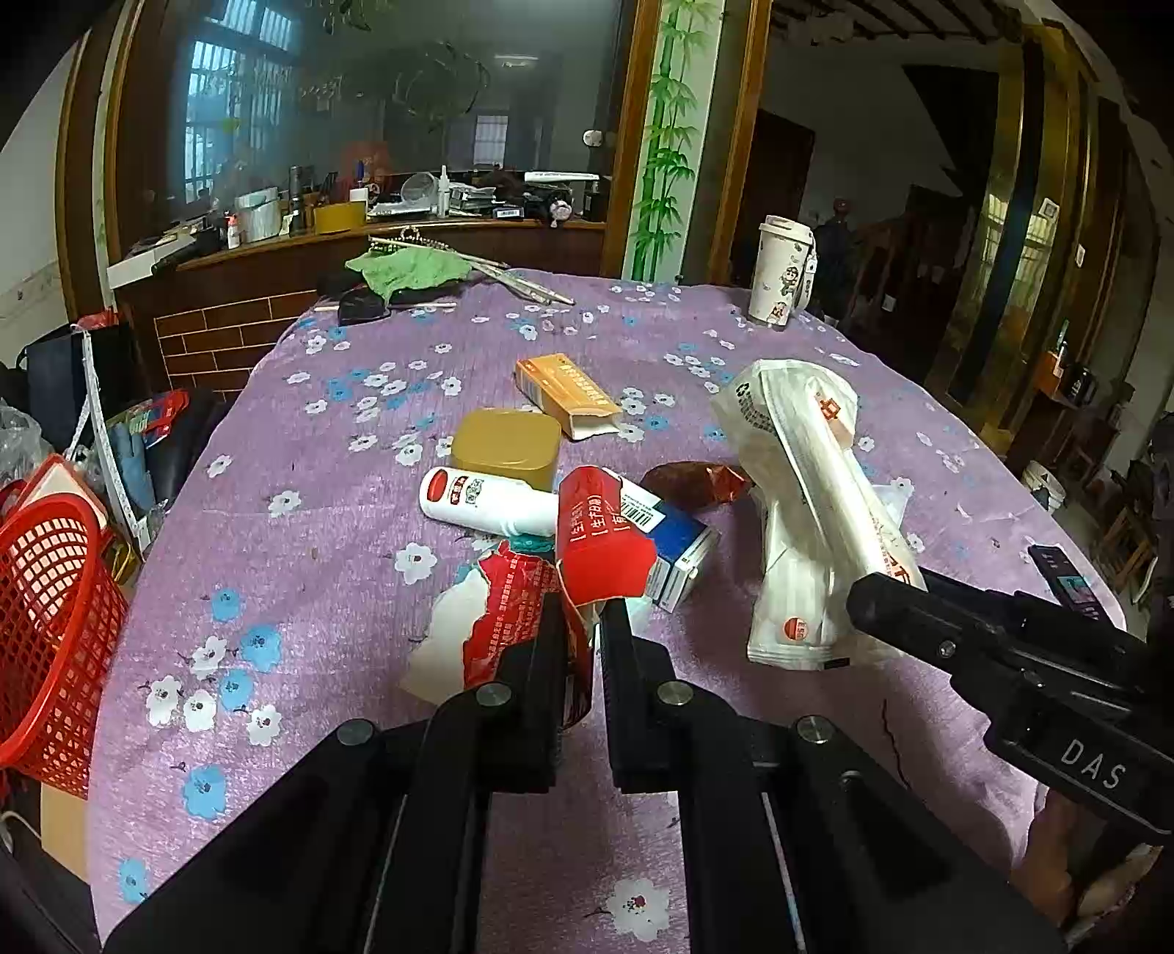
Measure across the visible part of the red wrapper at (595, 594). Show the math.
True size ≈ 1.9 cm
Edges: (563, 596), (642, 592)
Apparent size = √((642 - 563)² + (596 - 592)²) = 79 px
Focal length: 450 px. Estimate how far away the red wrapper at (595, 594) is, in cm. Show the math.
Depth = focal length · true size / apparent size = 450 · 1.9 / 79 = 10.8 cm
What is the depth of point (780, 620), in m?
0.14
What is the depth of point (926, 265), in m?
2.43
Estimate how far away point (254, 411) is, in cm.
30.7
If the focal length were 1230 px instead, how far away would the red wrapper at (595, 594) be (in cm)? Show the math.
Depth = focal length · true size / apparent size = 1230 · 1.9 / 79 = 29.6 cm
